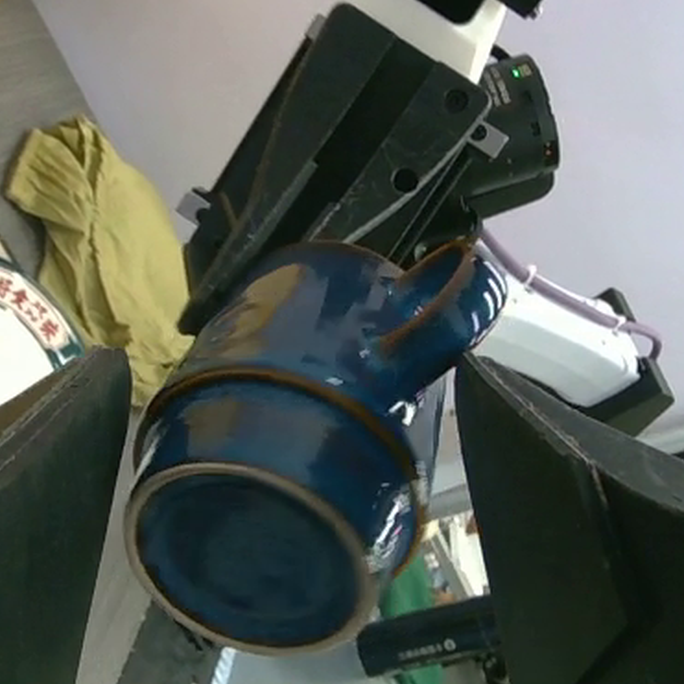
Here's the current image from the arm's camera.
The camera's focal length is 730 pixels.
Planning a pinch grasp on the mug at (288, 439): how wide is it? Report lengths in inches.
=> 2.0in.
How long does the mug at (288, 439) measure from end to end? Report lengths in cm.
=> 8.5cm.
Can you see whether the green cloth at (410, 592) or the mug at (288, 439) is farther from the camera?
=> The green cloth.
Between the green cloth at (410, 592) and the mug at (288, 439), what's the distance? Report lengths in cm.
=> 123.8cm.
